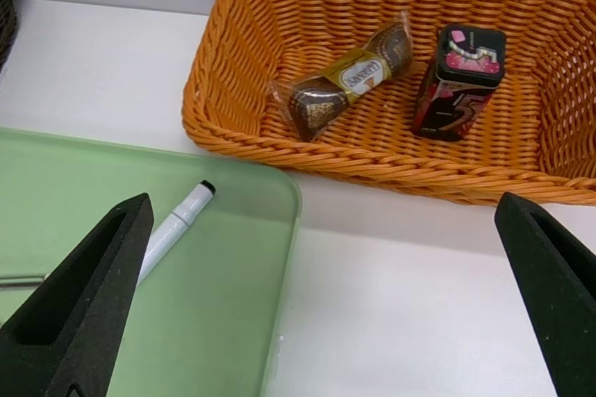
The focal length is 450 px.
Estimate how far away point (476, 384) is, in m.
0.308
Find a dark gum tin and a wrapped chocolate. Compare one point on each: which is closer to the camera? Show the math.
Dark gum tin: at (460, 78), depth ~ 29.6 cm
Wrapped chocolate: at (346, 78), depth ~ 34.9 cm
Depths: 29.6 < 34.9
Closer: dark gum tin
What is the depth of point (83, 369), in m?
0.082
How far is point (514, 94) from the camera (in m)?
0.379
